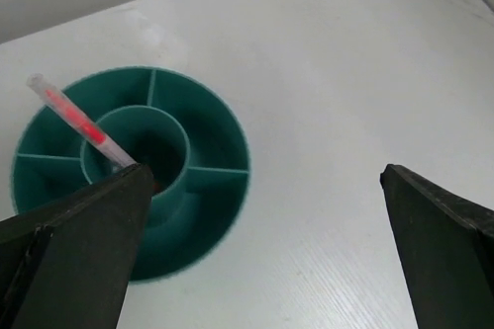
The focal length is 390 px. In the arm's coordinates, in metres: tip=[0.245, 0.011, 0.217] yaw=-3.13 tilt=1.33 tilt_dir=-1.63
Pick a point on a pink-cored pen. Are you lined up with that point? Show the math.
Pink-cored pen: at (53, 97)
Spot straight below the gripper: (223, 226)
Error right in the picture ≈ -0.098 m
Error up in the picture ≈ 0.049 m
Picture right, in the arm's axes = (cos(yaw), sin(yaw)) = (cos(-3.13), sin(-3.13)) = (-1.000, -0.012)
Picture up, in the arm's axes = (-sin(yaw), cos(yaw)) = (0.012, -1.000)
Move = error right × picture right + error up × picture up = -0.098 × (-1.000, -0.012) + 0.049 × (0.012, -1.000) = (0.099, -0.048) m
New position = tip + move = (0.245, 0.011) + (0.099, -0.048) = (0.344, -0.037) m
Length of the move = √(0.099² + (-0.048)²) = 0.110 m
Lined up (within 0.02 m)? 0.110 ≥ 0.02, so no
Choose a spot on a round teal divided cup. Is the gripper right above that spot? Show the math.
Round teal divided cup: at (161, 116)
Spot straight below the gripper: (223, 226)
Error right in the picture ≈ -0.046 m
Error up in the picture ≈ 0.064 m
Picture right, in the arm's axes = (cos(yaw), sin(yaw)) = (cos(-3.13), sin(-3.13)) = (-1.000, -0.012)
Picture up, in the arm's axes = (-sin(yaw), cos(yaw)) = (0.012, -1.000)
Move = error right × picture right + error up × picture up = -0.046 × (-1.000, -0.012) + 0.064 × (0.012, -1.000) = (0.047, -0.063) m
New position = tip + move = (0.245, 0.011) + (0.047, -0.063) = (0.292, -0.052) m
Length of the move = √(0.047² + (-0.063)²) = 0.079 m
Lined up (within 0.02 m)? 0.079 ≥ 0.02, so no
